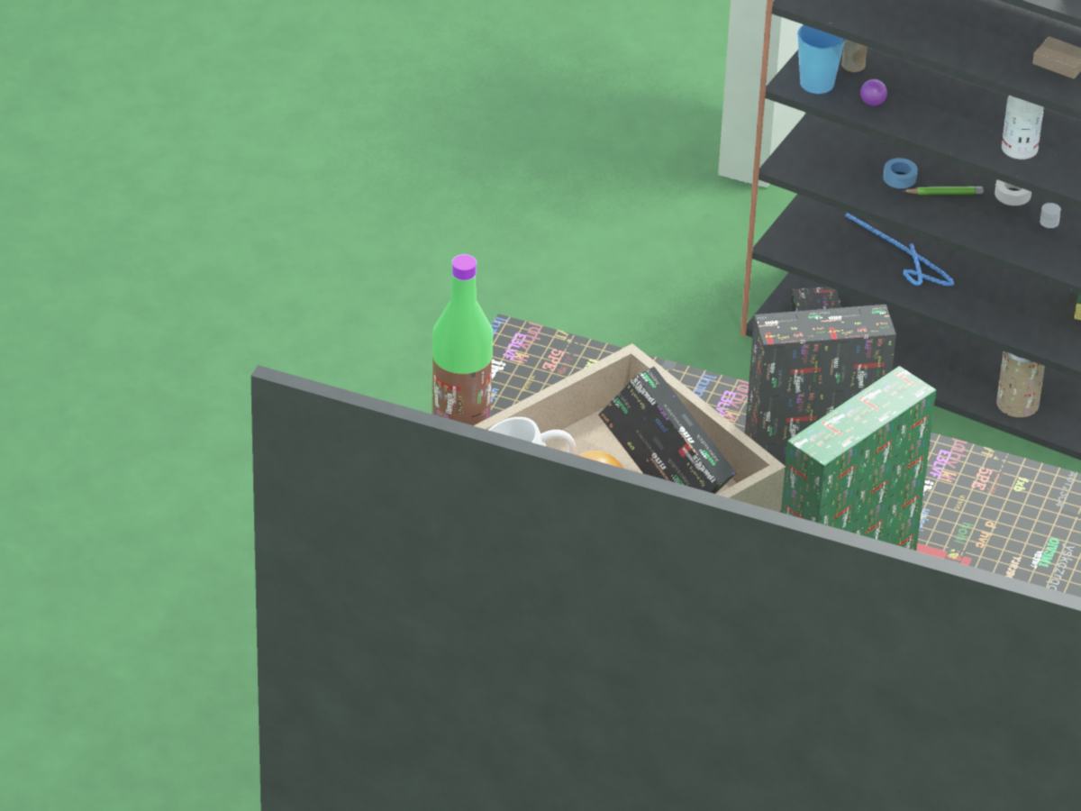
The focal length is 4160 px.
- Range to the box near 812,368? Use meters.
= 5.25
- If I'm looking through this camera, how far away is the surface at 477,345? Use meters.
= 5.24
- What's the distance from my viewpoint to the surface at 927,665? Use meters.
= 4.61
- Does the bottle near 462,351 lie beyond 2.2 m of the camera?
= yep
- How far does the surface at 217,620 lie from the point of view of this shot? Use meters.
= 6.12
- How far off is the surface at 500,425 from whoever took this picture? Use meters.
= 5.27
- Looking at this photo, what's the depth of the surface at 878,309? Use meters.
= 5.27
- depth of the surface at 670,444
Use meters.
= 5.23
